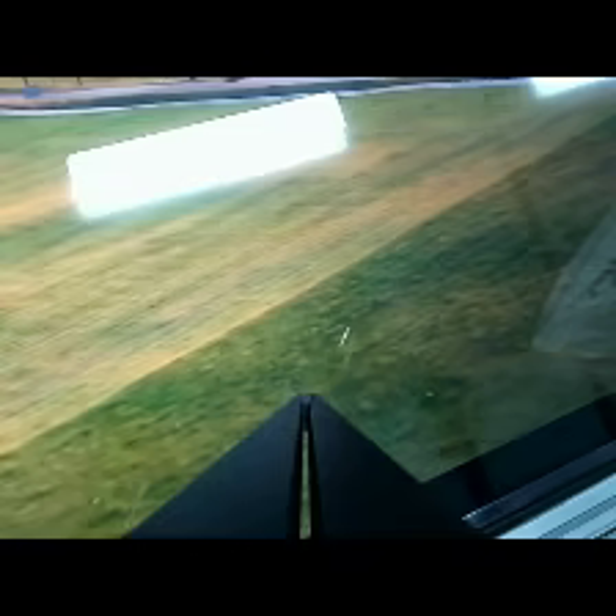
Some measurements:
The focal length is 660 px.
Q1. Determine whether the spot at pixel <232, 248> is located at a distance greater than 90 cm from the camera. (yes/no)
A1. No

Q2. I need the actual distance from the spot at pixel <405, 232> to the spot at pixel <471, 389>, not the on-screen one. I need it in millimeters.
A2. Roughly 124 mm.

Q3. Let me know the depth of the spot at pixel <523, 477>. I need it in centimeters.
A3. Around 48.9 cm.

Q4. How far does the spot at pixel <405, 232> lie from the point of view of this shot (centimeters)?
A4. Close to 48.4 cm.

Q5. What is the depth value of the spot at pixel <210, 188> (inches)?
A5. It's 17.9 in away.

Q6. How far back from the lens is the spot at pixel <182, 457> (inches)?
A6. Close to 16.8 in.

